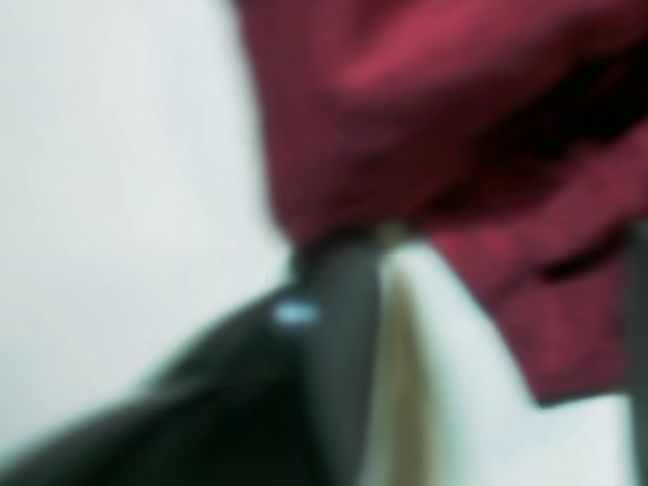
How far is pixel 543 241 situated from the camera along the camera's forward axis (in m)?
0.11

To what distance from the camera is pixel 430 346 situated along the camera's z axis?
126 mm

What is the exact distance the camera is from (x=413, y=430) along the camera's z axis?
0.13m

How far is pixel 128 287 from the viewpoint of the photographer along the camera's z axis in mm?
149

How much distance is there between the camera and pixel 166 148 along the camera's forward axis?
14.3 cm

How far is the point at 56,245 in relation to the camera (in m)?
0.15

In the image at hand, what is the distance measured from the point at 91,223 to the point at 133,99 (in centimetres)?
2.6

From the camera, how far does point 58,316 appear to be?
15.7cm

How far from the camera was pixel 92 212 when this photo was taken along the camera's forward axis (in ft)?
0.49

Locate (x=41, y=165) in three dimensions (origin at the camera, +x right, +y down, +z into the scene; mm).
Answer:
(-53, -15, 154)

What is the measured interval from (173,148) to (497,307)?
0.07 m

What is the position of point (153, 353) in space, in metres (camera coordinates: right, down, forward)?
(-0.033, 0.023, 0.148)

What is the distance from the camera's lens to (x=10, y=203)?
0.519 ft

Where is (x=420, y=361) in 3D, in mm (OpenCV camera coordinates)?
(19, 23, 127)
